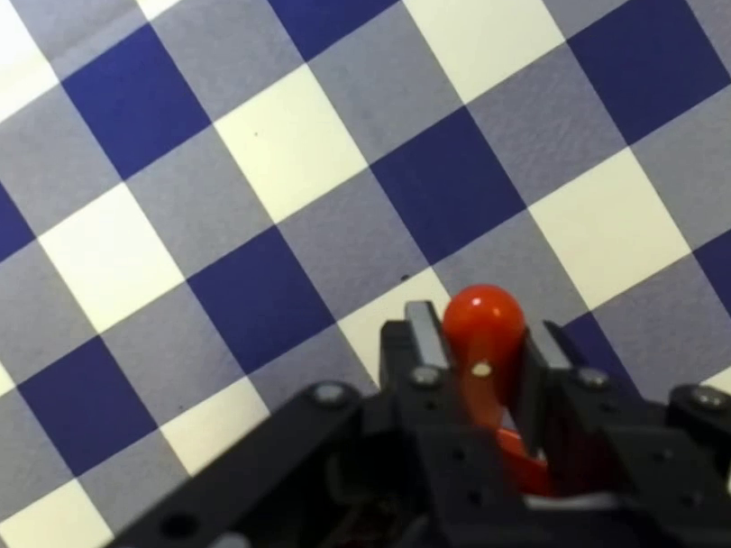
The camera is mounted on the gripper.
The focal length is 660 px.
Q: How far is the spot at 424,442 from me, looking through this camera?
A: 10.1 cm.
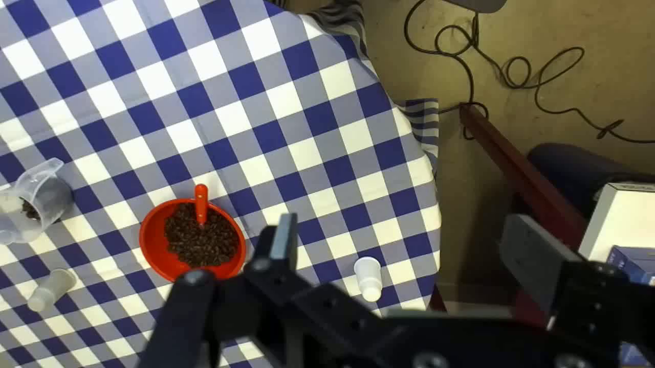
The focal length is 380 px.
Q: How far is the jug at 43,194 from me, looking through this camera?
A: 54.5 cm.
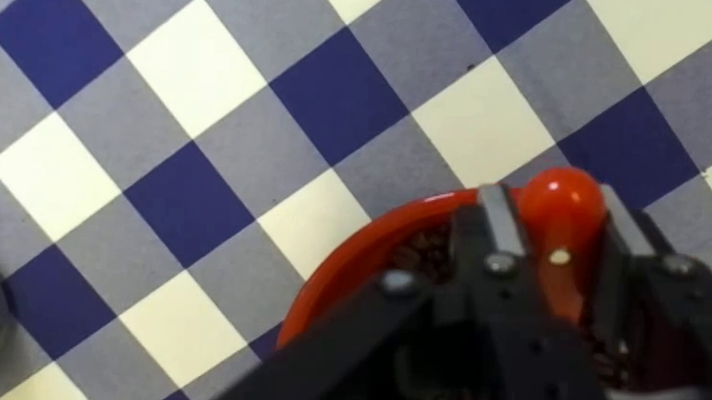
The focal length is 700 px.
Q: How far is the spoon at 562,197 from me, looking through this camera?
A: 15.1 cm.
